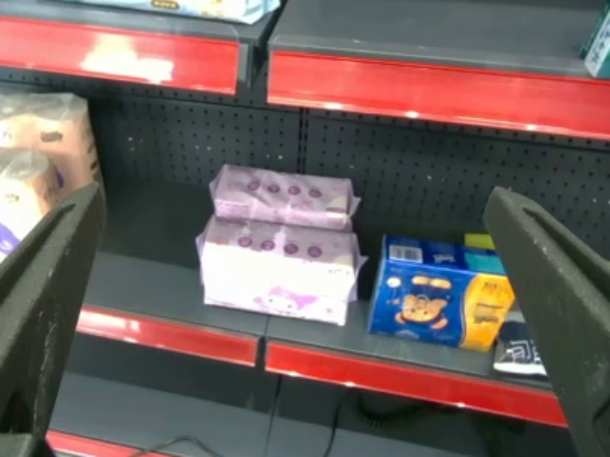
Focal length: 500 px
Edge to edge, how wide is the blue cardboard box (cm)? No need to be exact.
Roughly 16 centimeters.

